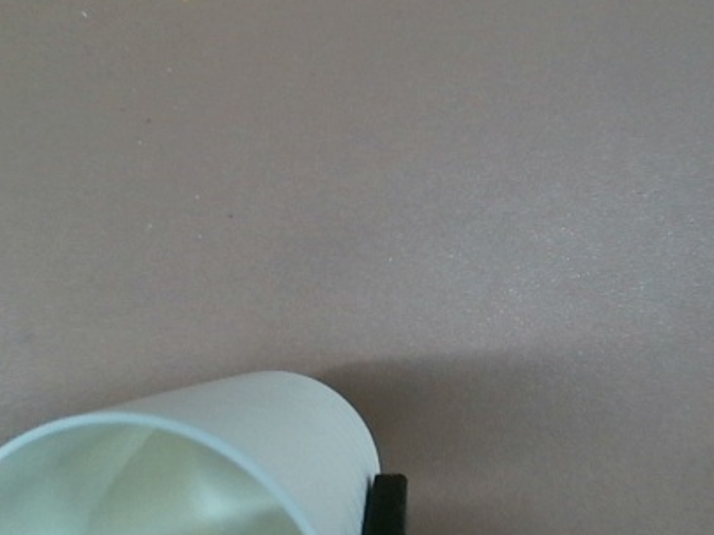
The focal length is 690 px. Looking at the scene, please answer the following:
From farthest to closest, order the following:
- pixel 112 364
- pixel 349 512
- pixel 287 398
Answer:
1. pixel 112 364
2. pixel 287 398
3. pixel 349 512

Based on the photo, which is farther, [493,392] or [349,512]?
[493,392]

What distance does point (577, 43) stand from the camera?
8.31 inches

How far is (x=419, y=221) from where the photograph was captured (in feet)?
0.695

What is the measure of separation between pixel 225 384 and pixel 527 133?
117 mm

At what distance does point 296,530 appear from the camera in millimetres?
197

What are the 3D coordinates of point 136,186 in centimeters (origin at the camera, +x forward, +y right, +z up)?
(22.5, -7.0, 2.6)

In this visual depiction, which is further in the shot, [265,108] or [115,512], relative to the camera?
[265,108]

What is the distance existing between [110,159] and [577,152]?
0.149 m

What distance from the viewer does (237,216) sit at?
22.0 cm

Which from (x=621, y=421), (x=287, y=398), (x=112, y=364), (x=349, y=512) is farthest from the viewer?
(x=112, y=364)

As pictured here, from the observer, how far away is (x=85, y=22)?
233 millimetres

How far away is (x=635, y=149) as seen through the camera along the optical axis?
0.674ft

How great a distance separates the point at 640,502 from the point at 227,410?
129 mm

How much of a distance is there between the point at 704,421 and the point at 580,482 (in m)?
0.041

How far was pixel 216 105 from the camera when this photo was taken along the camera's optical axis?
22.4 centimetres

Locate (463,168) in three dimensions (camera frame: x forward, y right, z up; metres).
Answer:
(0.212, 0.033, 0.031)

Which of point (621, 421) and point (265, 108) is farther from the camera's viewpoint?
point (265, 108)

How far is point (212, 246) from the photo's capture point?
0.720ft

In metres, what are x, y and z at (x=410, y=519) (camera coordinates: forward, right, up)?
(0.203, 0.016, -0.075)

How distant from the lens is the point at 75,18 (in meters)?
0.234

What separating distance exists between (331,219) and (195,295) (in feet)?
0.160

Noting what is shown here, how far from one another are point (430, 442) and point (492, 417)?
20 millimetres
